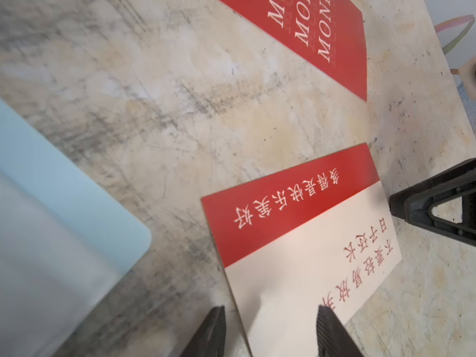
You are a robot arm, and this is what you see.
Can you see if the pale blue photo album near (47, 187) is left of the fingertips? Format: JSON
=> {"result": true}
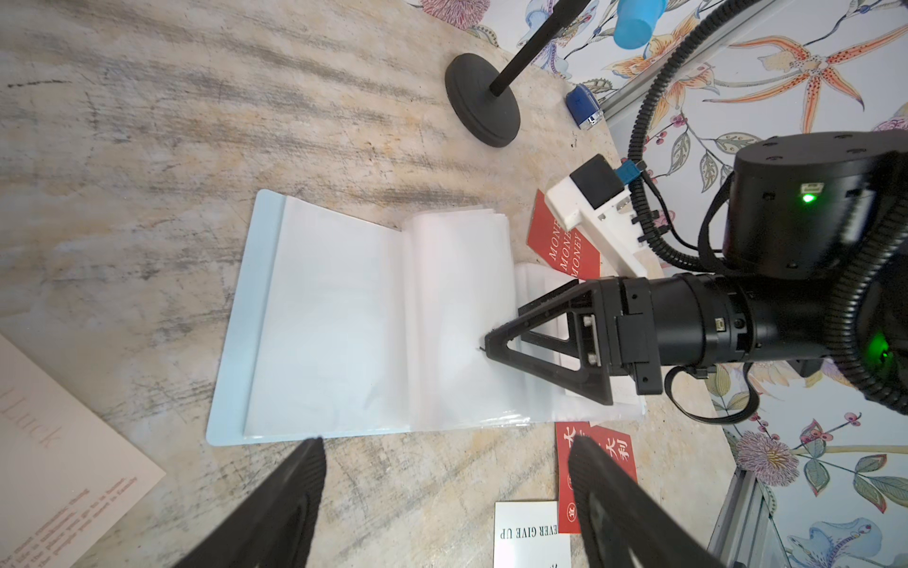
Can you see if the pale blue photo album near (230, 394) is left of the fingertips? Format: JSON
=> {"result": true}
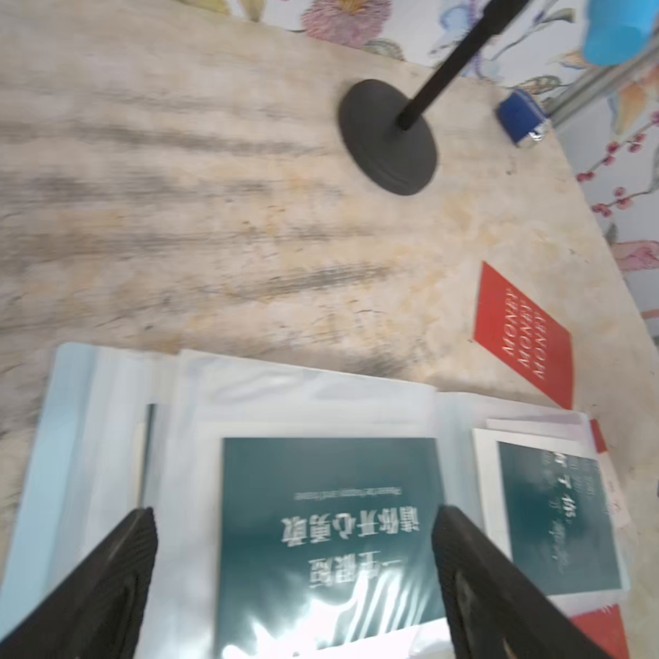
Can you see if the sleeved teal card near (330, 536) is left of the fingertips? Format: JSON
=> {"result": false}
